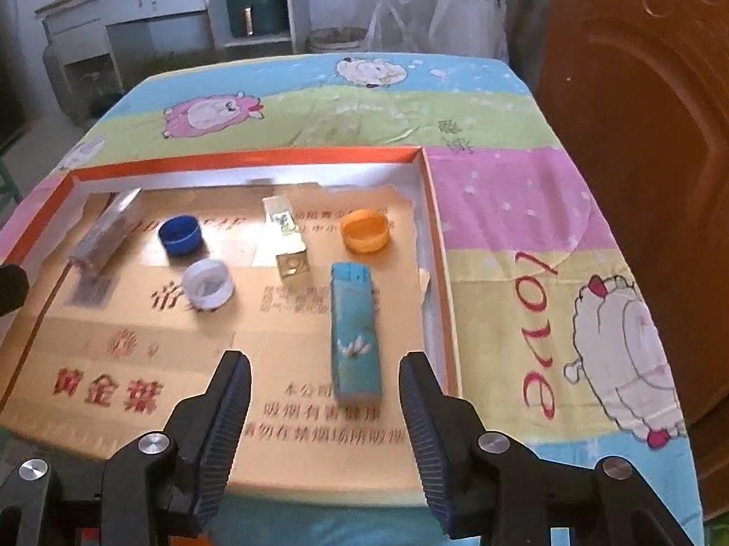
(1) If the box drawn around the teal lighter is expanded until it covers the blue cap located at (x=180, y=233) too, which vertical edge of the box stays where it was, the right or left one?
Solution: Right
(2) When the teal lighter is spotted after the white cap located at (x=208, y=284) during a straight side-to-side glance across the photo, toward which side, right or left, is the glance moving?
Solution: Right
